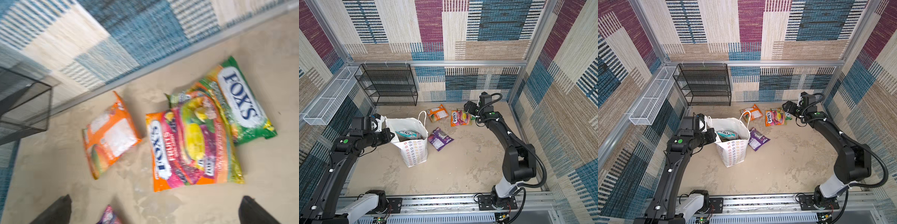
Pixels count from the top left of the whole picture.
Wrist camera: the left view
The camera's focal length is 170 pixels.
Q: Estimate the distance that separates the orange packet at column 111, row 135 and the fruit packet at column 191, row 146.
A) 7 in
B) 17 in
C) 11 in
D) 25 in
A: A)
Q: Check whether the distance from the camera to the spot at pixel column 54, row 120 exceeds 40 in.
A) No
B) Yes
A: A)
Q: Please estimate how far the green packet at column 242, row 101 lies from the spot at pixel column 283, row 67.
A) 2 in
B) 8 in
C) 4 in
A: C)
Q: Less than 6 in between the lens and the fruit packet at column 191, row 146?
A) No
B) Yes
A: A)
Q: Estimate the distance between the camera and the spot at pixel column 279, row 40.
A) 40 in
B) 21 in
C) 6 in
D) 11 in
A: D)
